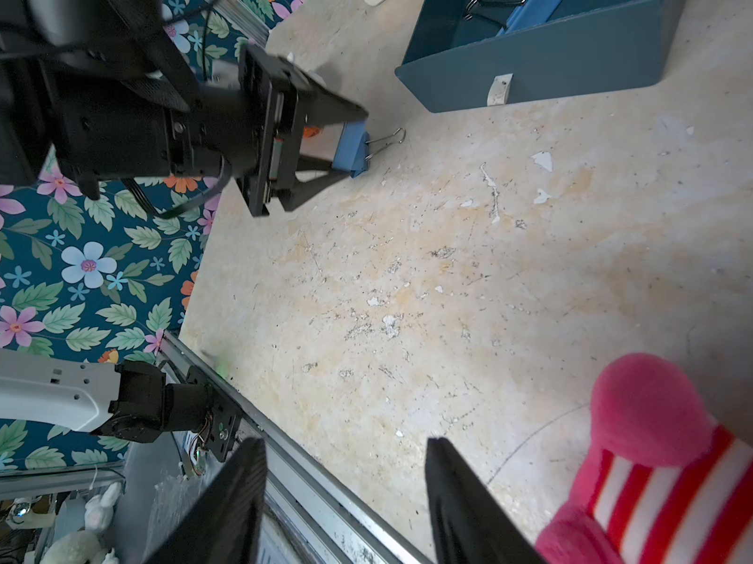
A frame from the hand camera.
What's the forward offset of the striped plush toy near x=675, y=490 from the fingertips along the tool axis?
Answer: 0.012 m.
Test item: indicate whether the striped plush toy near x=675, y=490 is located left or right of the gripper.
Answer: Right.
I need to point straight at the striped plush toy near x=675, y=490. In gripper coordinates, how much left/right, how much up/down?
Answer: 0.128 m to the right; 0.036 m down.
